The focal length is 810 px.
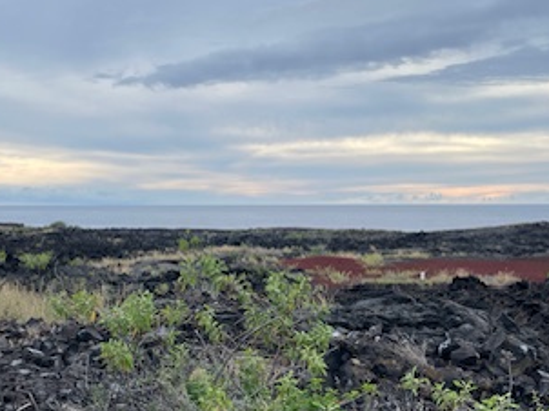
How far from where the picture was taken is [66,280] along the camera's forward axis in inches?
599

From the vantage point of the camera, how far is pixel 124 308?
8.14 meters

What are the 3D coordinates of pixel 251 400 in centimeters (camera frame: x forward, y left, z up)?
(639, 19, -155)

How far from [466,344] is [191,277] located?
3.61m

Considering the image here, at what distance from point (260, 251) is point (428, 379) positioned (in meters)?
22.8

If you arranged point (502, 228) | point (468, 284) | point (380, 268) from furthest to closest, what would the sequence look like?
1. point (502, 228)
2. point (380, 268)
3. point (468, 284)

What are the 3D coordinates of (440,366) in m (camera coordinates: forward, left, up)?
(9.95, -2.00, -1.96)

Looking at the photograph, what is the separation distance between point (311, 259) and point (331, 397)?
2200cm

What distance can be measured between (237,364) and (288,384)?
1.44m

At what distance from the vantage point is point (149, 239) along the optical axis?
42.4 meters

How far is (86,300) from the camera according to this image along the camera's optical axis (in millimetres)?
9805

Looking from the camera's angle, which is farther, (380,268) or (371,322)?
(380,268)

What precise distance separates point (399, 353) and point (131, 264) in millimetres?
13391

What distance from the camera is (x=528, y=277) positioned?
23212 millimetres

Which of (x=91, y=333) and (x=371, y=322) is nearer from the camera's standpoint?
(x=91, y=333)

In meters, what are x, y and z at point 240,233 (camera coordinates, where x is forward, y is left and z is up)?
(50.79, 2.16, -1.80)

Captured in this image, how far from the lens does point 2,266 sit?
18.1 metres

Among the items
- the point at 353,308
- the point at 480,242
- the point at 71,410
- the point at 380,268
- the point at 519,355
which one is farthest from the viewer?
the point at 480,242

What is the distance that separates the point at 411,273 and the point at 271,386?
52.6 ft

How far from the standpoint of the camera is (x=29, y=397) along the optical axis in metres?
6.30

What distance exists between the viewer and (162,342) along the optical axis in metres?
8.67

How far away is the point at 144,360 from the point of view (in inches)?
320

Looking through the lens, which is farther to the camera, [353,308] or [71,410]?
[353,308]
